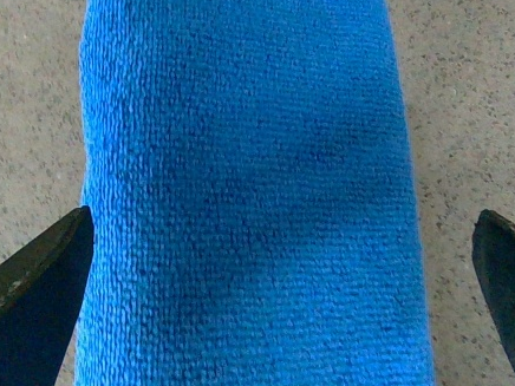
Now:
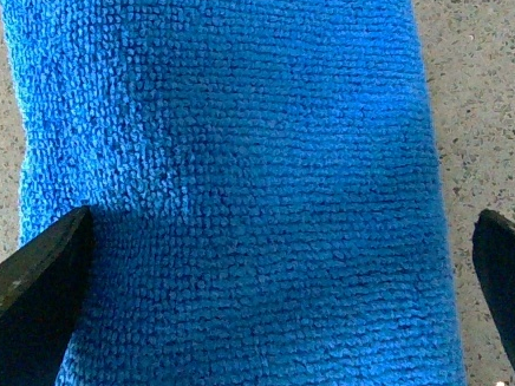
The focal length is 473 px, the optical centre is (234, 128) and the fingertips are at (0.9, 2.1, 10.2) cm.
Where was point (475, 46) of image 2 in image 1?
[457, 99]
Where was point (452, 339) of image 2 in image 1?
[423, 340]
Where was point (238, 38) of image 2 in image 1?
[264, 98]
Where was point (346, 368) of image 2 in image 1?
[339, 357]
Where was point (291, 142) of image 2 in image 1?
[300, 181]
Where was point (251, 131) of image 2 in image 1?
[268, 173]
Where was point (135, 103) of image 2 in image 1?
[189, 143]
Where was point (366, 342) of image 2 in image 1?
[355, 338]
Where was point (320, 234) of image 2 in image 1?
[323, 253]
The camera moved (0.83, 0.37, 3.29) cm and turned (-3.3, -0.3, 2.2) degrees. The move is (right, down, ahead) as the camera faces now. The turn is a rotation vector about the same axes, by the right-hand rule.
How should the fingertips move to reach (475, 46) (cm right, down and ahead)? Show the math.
Match in image 1: (457, 99)
Lens distortion: small
Corrected for the turn = (457, 99) rotated by (3.3, 0.3, -2.2) degrees = (460, 63)
Shift in y = 63 - 46 = 17 px
Pixels from centre = 63 - 128 = -65 px
Depth = (focal length * move down - pixels from centre * move ahead) / shift = (473 * 0.37 - (-65) * 3.29) / 17 = (175.01 - (-213.85)) / 17 = 388.86 / 17 = 22.9 cm
Right of the camera = (x - centre x) * depth / focal length = (475 - 234) * 22.9 / 473 = 11.7 cm
Down from the camera = (y - centre y) * depth / focal length = (46 - 128) * 22.9 / 473 = -4.0 cm
From the fingertips = (right, down, depth) - fingertips = (11.7, -4.0, 22.9) - (0.9, 2.1, 10.2) = (10.8, -6.1, 12.7) cm
Would closing now pinch that exact spot? no
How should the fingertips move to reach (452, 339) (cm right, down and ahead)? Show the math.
Match in image 1: (423, 340)
Lens distortion: small
Corrected for the turn = (423, 340) rotated by (3.3, 0.3, -2.2) degrees = (429, 301)
Shift in y = 301 - 339 = -38 px
Pixels from centre = 301 - 128 = 173 px
Depth = (focal length * move down - pixels from centre * move ahead) / shift = (473 * 0.37 - 173 * 3.29) / (-38) = (175.01 - 569.17) / (-38) = -394.16 / (-38) = 10.4 cm
Right of the camera = (x - centre x) * depth / focal length = (452 - 234) * 10.4 / 473 = 4.8 cm
Down from the camera = (y - centre y) * depth / focal length = (339 - 128) * 10.4 / 473 = 4.6 cm
From the fingertips = (right, down, depth) - fingertips = (4.8, 4.6, 10.4) - (0.9, 2.1, 10.2) = (3.9, 2.5, 0.2) cm
Would closing now pinch that exact spot? no
